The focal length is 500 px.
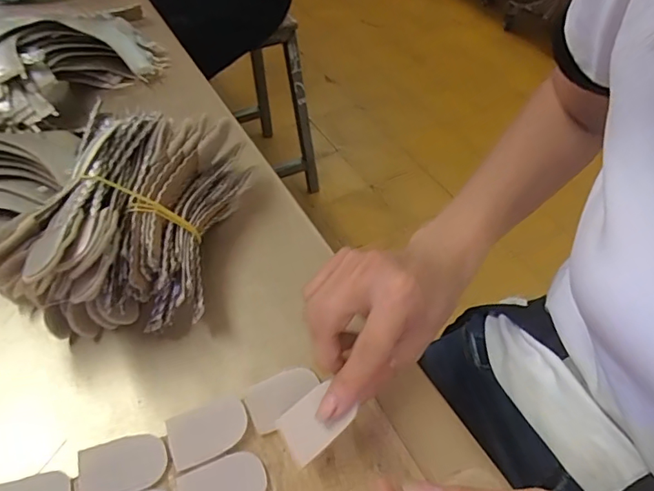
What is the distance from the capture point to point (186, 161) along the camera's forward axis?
36.8 centimetres

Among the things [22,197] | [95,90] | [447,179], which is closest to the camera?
[22,197]

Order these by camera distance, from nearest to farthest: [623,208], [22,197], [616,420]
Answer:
[623,208] < [616,420] < [22,197]

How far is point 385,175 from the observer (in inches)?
60.52

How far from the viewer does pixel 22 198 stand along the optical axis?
0.40m

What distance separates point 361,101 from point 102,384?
1639 millimetres

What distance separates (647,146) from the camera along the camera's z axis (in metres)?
0.22

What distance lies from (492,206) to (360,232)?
106.5 centimetres

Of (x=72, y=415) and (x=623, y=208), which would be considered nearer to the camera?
(x=623, y=208)

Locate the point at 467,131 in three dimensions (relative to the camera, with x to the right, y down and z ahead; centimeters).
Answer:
(55.4, -44.9, 196.9)

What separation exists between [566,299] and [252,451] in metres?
0.23

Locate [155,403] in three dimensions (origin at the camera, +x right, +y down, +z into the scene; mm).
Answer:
(-108, 99, 314)

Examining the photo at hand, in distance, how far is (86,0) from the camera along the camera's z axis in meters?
0.68

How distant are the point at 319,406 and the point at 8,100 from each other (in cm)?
38.6

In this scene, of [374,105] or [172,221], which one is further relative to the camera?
[374,105]

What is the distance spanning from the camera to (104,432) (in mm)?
302

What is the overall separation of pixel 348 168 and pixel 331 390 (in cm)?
134.0

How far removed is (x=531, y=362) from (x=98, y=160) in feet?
1.11

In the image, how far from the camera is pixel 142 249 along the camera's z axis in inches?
12.72

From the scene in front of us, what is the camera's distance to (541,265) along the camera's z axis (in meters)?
0.69

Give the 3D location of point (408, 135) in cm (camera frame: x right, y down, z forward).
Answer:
(29.9, -40.2, 182.7)

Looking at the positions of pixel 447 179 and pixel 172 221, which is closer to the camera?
pixel 172 221

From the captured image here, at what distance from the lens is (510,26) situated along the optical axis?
2.02 metres
